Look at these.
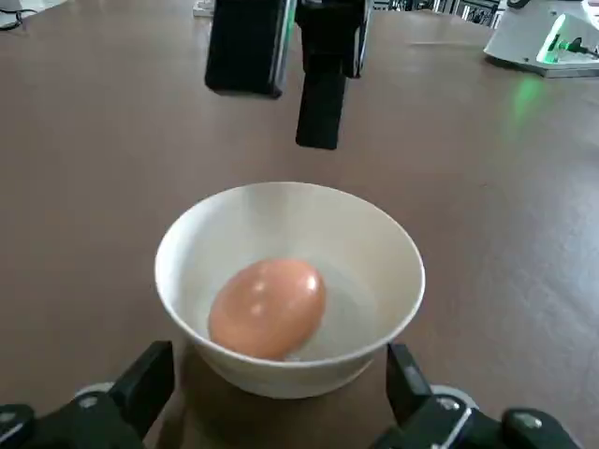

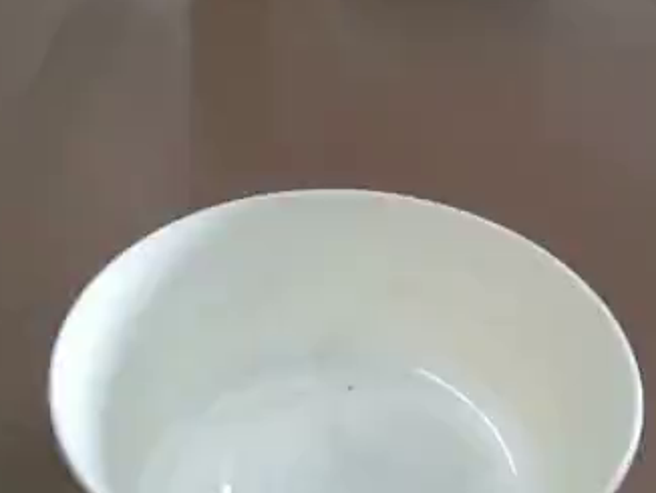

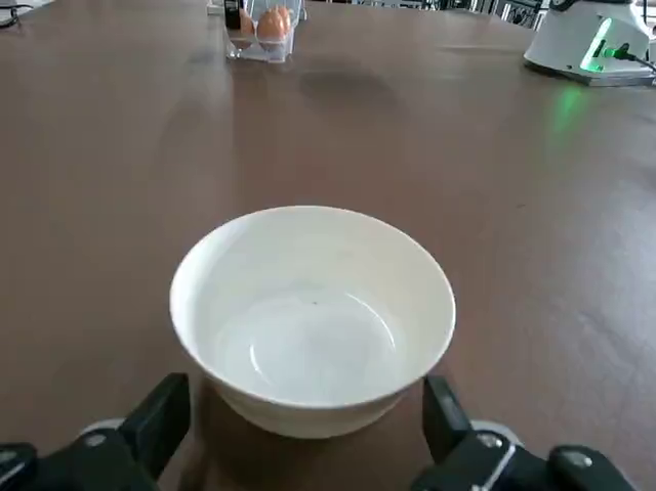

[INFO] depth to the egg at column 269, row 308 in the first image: 16.2 centimetres
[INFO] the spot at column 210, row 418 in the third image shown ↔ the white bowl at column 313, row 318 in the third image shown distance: 7.0 centimetres
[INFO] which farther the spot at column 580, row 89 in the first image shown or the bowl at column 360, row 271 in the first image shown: the spot at column 580, row 89 in the first image shown
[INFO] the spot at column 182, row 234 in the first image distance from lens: 17.5 centimetres
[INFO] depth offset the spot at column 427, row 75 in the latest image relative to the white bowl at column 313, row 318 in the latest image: 42.0 centimetres
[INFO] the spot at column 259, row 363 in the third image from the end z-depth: 12.4 centimetres
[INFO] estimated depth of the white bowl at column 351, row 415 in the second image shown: 20.3 centimetres
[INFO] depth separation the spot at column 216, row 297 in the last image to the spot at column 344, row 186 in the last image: 14.5 centimetres
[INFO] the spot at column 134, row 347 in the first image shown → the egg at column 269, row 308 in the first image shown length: 7.2 centimetres
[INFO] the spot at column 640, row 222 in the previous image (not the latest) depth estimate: 29.3 centimetres
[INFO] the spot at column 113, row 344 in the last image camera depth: 19.6 centimetres
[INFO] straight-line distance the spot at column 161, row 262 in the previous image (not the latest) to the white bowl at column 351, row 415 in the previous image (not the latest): 6.2 centimetres
